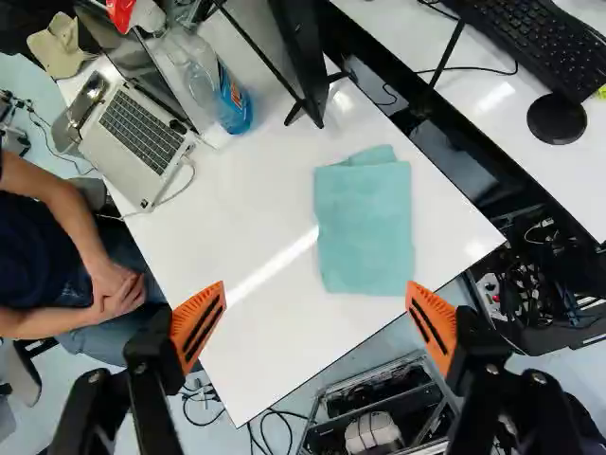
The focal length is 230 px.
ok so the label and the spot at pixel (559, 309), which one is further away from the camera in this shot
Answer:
the spot at pixel (559, 309)
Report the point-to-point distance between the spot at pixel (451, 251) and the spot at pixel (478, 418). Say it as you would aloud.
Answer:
three hundred fifty-one millimetres
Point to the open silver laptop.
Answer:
(143, 137)
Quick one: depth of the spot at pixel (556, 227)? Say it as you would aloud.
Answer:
eight hundred thirty-seven millimetres
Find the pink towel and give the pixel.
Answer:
no pink towel visible
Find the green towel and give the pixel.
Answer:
(365, 228)
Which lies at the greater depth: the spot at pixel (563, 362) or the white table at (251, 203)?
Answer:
the spot at pixel (563, 362)
